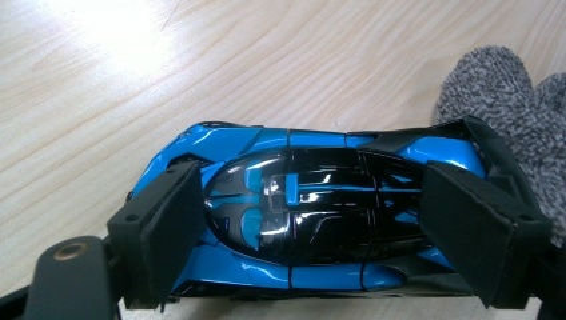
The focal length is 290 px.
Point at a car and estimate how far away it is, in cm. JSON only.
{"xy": [313, 234], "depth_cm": 9.4}
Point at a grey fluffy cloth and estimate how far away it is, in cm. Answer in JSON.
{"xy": [487, 91], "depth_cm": 13.5}
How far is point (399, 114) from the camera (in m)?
0.161
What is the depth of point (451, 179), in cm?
7.5
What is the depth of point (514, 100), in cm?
12.9
